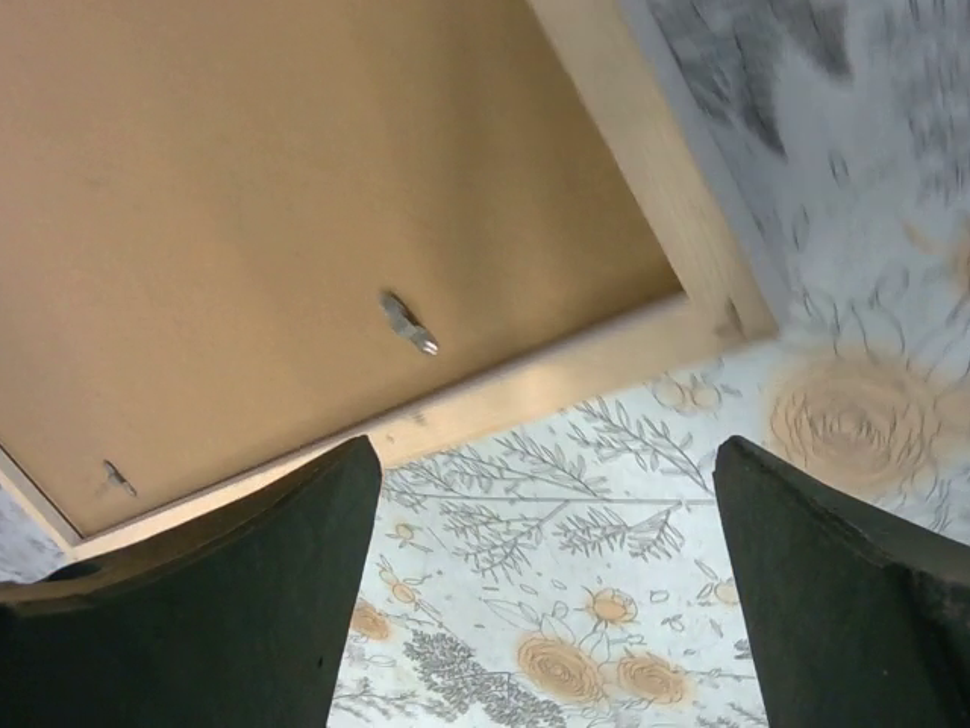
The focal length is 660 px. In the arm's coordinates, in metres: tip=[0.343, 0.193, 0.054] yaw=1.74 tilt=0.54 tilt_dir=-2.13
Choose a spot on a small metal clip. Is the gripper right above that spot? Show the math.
Small metal clip: at (406, 326)
Going straight down, the gripper lands at: (595, 384)
Gap right in the image ≈ -0.067 m
Gap up in the image ≈ -0.002 m
Image right, in the arm's axes = (cos(yaw), sin(yaw)) = (cos(1.74), sin(1.74)) = (-0.168, 0.986)
Image up, in the arm's axes = (-sin(yaw), cos(yaw)) = (-0.986, -0.168)
Move = gap right × image right + gap up × image up = -0.067 × (-0.168, 0.986) + (-0.002) × (-0.986, -0.168) = (0.013, -0.066) m
New position = tip + move = (0.343, 0.193) + (0.013, -0.066) = (0.356, 0.127) m
Length of the move = √(0.013² + (-0.066)²) = 0.067 m
Lined up (within 0.02 m)? 0.067 ≥ 0.02, so no
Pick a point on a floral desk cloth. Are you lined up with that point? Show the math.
Floral desk cloth: at (946, 135)
Going straight down, the gripper lands at: (595, 384)
Gap right in the image ≈ 0.068 m
Gap up in the image ≈ 0.064 m
Image right, in the arm's axes = (cos(yaw), sin(yaw)) = (cos(1.74), sin(1.74)) = (-0.168, 0.986)
Image up, in the arm's axes = (-sin(yaw), cos(yaw)) = (-0.986, -0.168)
Move = gap right × image right + gap up × image up = 0.068 × (-0.168, 0.986) + 0.064 × (-0.986, -0.168) = (-0.075, 0.056) m
New position = tip + move = (0.343, 0.193) + (-0.075, 0.056) = (0.268, 0.249) m
Length of the move = √((-0.075)² + 0.056²) = 0.094 m
Lined up (within 0.02 m)? 0.094 ≥ 0.02, so no
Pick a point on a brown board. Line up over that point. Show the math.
Brown board: at (196, 167)
Going straight down, the gripper lands at: (595, 384)
Gap right in the image ≈ -0.143 m
Gap up in the image ≈ 0.043 m
Image right, in the arm's axes = (cos(yaw), sin(yaw)) = (cos(1.74), sin(1.74)) = (-0.168, 0.986)
Image up, in the arm's axes = (-sin(yaw), cos(yaw)) = (-0.986, -0.168)
Move = gap right × image right + gap up × image up = -0.143 × (-0.168, 0.986) + 0.043 × (-0.986, -0.168) = (-0.018, -0.148) m
New position = tip + move = (0.343, 0.193) + (-0.018, -0.148) = (0.325, 0.045) m
Length of the move = √((-0.018)² + (-0.148)²) = 0.149 m
Lined up already (within 0.02 m)? 0.149 ≥ 0.02, so no
